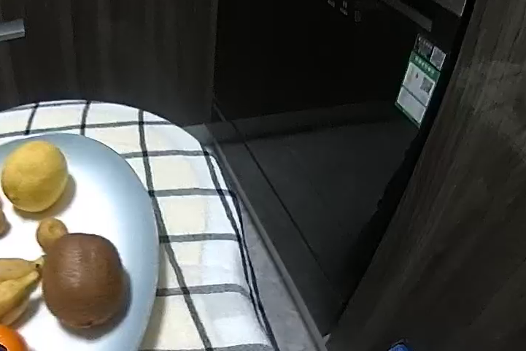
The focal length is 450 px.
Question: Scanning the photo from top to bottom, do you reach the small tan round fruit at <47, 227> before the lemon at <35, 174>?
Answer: No.

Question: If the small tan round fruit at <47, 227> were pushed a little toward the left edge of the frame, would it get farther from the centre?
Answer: Yes.

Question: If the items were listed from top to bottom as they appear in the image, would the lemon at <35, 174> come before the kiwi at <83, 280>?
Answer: Yes.

